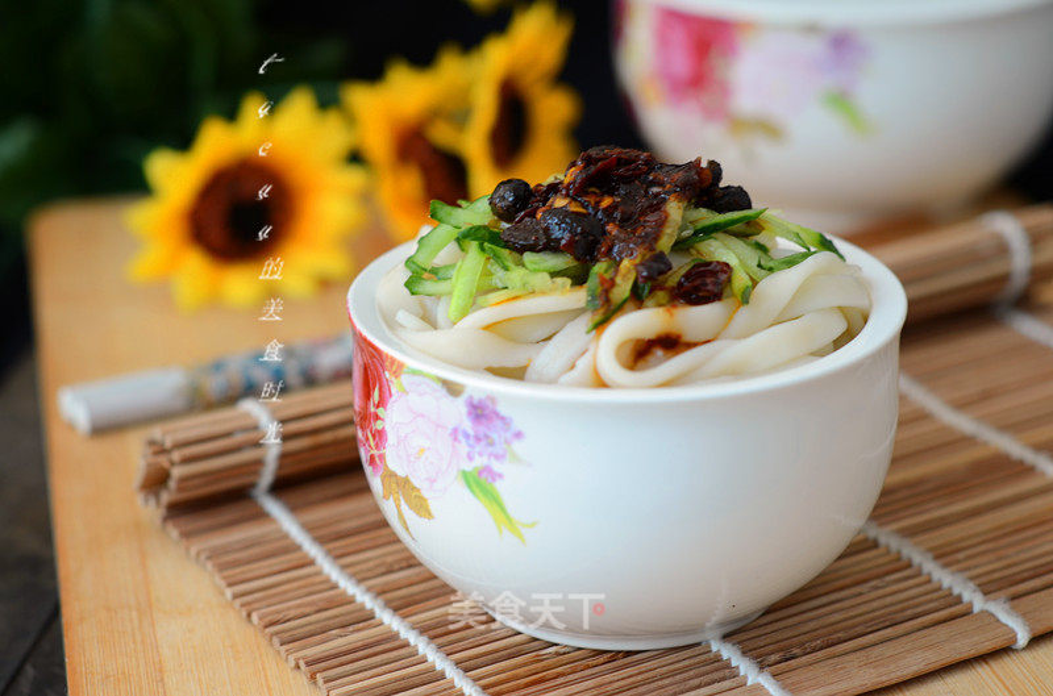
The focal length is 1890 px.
(1) From this vantage point, how far off is the white ceramic bowl @ (628, 478)? (in cm)
Solution: 38.6
(2) Would you say pixel (274, 555) is behind pixel (764, 570), depth-wise, from the camera's view? (Y/N)
Solution: Y
(3) Based on this photo, what's the distance between pixel (764, 570) and the white ceramic bowl @ (628, 478)? (in cm)
Solution: 4.1
